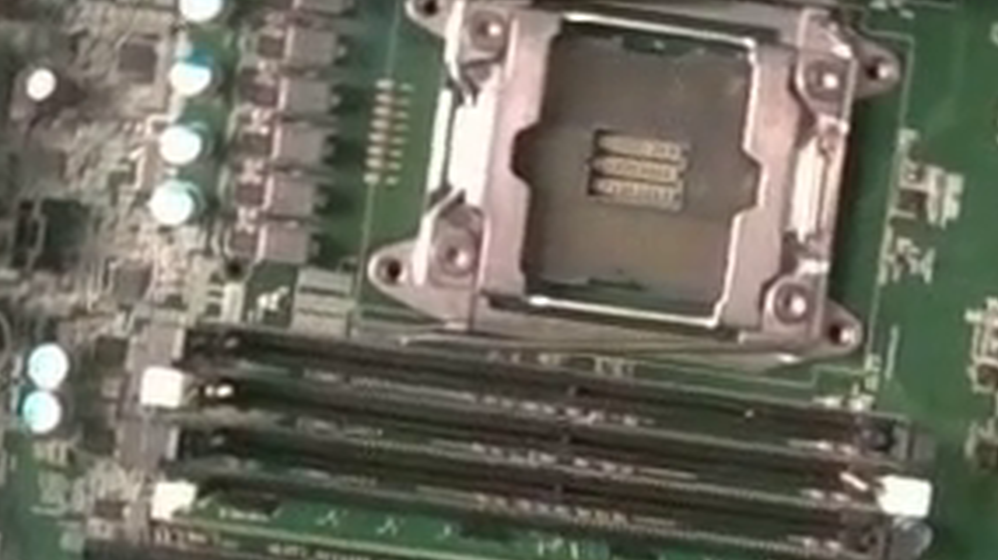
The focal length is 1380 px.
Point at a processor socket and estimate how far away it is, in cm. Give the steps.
Position in the image: (642, 141)
Opposite edges: (434, 147), (839, 181)
Apparent span = sqrt((839 - 434)^2 + (181 - 147)^2) = 406 px
Real span ≈ 8.4 cm
Depth = focal length * real span / apparent span = 1380 * 8.4 / 406 = 28.6 cm
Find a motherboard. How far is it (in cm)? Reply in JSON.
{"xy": [541, 194], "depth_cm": 28.8}
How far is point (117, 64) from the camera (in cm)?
28.8
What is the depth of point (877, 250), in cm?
29.3
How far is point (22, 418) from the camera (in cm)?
28.8
